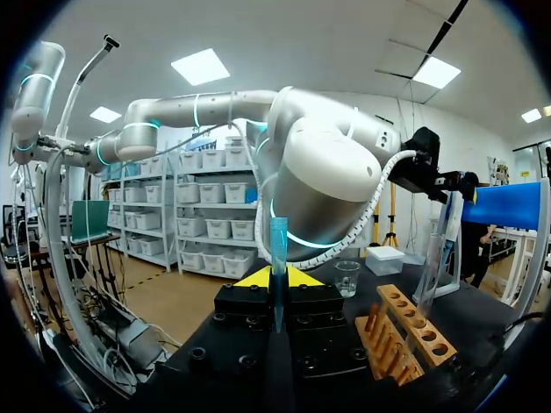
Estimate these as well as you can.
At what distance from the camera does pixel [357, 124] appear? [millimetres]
205 millimetres
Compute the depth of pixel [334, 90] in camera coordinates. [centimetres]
225.4 centimetres
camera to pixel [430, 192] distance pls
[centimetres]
22.4 centimetres
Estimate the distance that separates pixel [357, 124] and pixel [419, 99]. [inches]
126.9 inches
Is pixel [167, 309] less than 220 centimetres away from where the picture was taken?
yes
